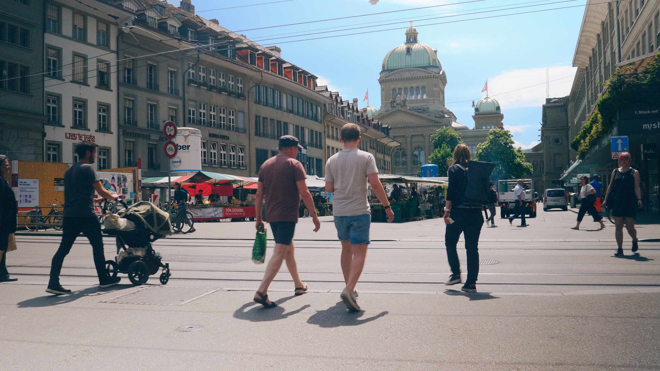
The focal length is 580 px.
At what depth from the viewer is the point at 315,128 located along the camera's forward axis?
59438 mm

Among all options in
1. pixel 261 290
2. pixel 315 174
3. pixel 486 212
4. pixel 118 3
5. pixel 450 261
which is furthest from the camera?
pixel 315 174

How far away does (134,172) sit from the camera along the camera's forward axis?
81.3 ft

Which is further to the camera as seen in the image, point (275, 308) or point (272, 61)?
point (272, 61)

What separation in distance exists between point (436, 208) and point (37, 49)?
76.3ft

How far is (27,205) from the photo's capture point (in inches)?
822

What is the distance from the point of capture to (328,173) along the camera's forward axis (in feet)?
19.3

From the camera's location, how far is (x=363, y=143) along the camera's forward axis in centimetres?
7650

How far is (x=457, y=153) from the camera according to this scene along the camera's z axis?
277 inches

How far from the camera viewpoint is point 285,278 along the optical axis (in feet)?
25.3

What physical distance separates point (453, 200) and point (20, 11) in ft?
96.0

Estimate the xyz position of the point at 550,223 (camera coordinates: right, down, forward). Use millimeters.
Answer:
(8659, 1494, 22656)

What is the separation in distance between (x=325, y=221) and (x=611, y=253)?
17884 mm

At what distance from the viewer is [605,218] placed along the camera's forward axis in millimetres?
24297

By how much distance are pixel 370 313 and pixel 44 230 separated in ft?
58.2

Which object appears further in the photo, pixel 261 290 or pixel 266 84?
pixel 266 84

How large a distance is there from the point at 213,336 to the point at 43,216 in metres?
17.5

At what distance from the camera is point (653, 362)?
12.3 feet

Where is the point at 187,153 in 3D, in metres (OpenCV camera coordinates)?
(-7.82, -1.77, 31.69)

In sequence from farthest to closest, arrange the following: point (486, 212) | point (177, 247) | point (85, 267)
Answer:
point (486, 212), point (177, 247), point (85, 267)

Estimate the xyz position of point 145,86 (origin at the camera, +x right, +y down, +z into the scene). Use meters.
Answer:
(-11.74, -6.33, 36.75)

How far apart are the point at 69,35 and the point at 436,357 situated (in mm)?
33004

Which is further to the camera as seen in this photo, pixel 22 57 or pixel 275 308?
pixel 22 57
